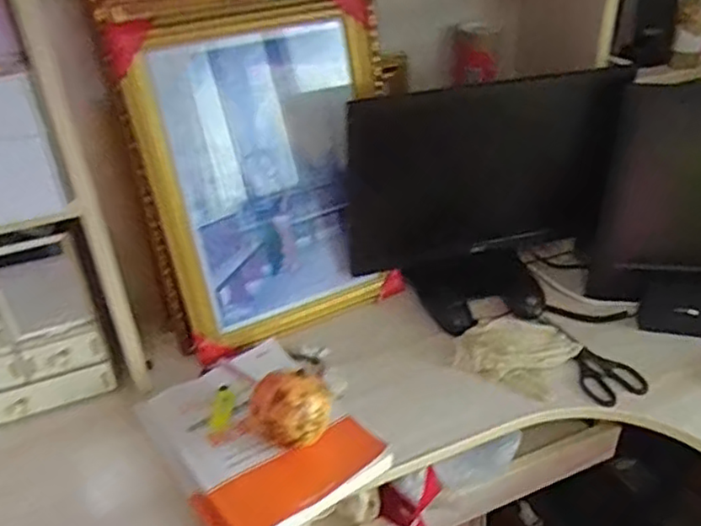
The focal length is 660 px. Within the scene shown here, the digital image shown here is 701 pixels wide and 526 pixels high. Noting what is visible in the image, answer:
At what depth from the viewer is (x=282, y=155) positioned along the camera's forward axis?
1.018 m

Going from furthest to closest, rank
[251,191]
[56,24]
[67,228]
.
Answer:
[251,191]
[67,228]
[56,24]

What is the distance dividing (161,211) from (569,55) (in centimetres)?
78.8

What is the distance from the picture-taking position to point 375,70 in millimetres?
1076

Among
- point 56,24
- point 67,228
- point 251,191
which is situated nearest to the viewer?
point 56,24

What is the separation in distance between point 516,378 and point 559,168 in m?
0.377

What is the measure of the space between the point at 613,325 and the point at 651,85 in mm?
382

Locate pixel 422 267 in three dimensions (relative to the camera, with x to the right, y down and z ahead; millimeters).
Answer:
(127, 10, 1156)

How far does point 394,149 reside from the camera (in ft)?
3.401

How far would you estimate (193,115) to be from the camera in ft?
3.104

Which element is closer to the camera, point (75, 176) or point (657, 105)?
point (75, 176)

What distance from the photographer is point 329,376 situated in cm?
99.4

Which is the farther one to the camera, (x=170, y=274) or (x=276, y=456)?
(x=170, y=274)

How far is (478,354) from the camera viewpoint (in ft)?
3.212

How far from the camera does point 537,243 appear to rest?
1.174 metres

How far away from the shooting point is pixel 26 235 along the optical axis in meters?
0.815

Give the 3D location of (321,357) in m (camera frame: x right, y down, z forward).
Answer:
(-0.045, 0.150, 1.032)

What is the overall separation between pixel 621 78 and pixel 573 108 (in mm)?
81

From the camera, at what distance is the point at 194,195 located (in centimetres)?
97.6

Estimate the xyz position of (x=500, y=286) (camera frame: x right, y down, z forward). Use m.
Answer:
(0.272, 0.044, 1.193)

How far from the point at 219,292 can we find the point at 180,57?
341mm

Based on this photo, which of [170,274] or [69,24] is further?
[170,274]

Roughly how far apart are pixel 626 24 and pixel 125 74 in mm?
811
